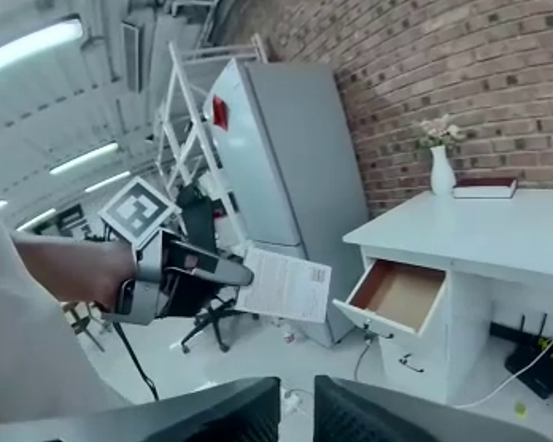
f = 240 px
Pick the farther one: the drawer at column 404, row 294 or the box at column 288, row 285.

That would be the drawer.

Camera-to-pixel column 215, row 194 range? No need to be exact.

That's 185 cm.

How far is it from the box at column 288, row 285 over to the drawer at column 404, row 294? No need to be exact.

That's roughly 70 cm.

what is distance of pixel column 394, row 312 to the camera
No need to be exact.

It's about 78 cm away.

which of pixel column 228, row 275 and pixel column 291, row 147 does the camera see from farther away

The more distant is pixel column 291, row 147.

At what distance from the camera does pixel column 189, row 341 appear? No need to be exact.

Maybe 203 cm.

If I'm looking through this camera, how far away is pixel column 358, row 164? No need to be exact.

Looks like 151 cm.

